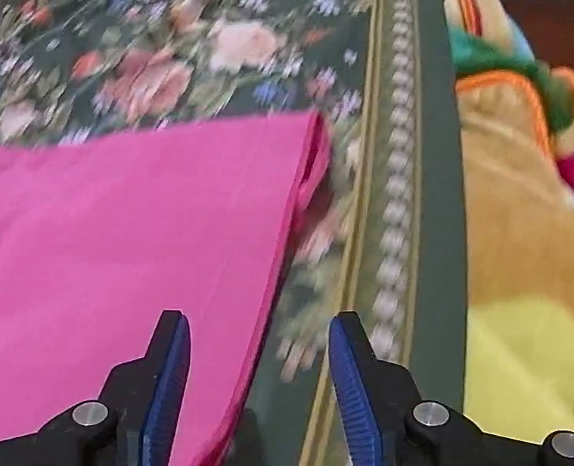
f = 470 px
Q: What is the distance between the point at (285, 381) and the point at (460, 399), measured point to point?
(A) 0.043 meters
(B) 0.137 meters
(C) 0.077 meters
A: C
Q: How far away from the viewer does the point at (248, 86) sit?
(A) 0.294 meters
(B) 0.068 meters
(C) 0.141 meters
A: A
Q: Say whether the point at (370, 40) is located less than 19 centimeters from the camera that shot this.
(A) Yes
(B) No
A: B
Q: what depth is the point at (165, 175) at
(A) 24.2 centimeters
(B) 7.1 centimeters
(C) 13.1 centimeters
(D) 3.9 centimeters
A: A
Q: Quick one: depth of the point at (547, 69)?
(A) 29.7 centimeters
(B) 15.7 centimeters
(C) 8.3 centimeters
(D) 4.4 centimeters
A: A
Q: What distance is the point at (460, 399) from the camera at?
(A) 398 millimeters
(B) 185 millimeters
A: B
